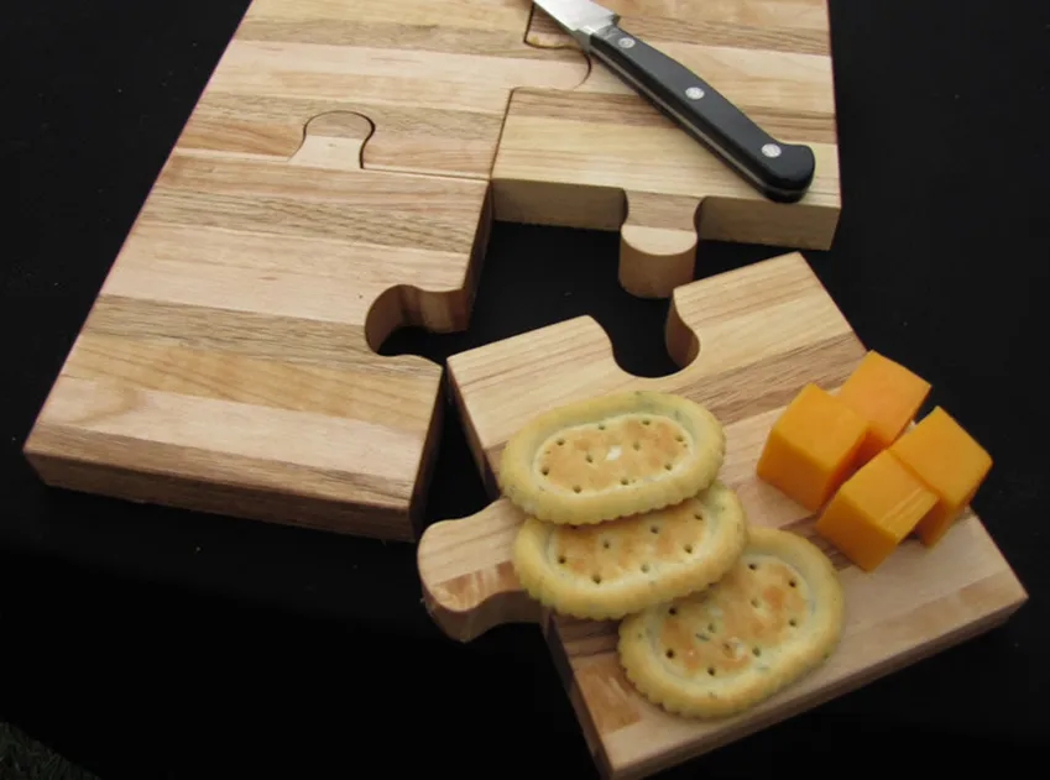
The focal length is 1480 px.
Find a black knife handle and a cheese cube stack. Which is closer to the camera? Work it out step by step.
Black knife handle: pixel (706, 114), depth: about 50.0 cm
Cheese cube stack: pixel (875, 460), depth: about 40.4 cm
Comparison: 40.4 < 50.0
Closer: cheese cube stack
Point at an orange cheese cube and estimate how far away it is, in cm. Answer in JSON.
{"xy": [943, 469], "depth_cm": 40.4}
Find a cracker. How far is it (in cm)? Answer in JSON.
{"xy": [631, 556], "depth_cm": 39.4}
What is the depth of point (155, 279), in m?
0.48
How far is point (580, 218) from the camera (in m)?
0.51
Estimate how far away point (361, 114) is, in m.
0.52
